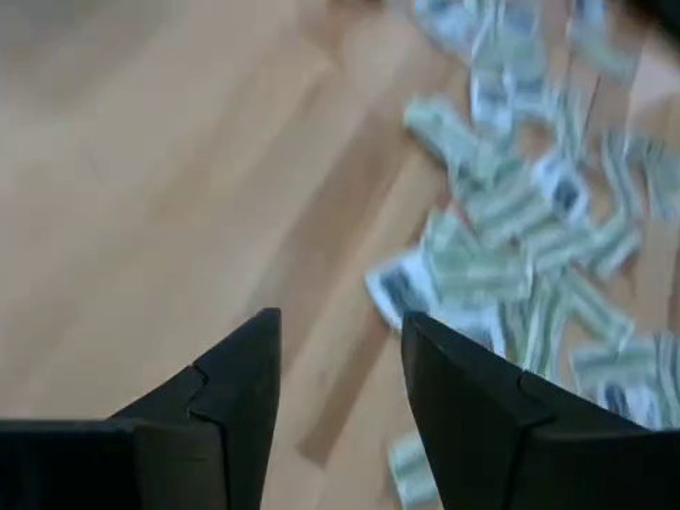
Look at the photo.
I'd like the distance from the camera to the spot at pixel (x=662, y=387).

The spot at pixel (x=662, y=387) sits about 380mm away.

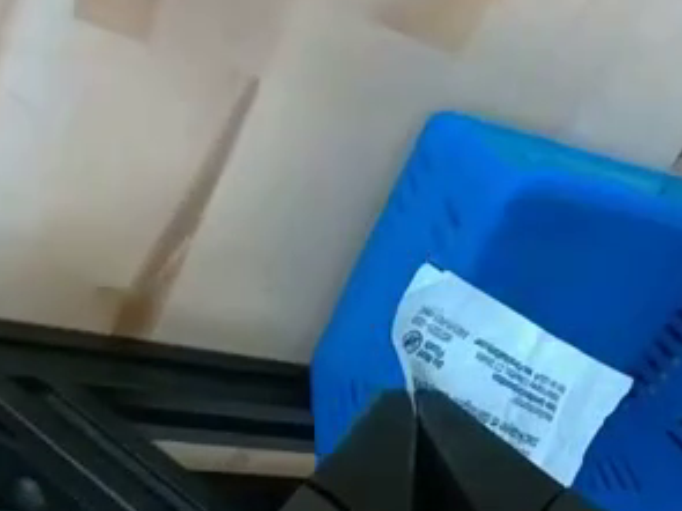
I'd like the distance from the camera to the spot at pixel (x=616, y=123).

The spot at pixel (x=616, y=123) sits about 227mm away.

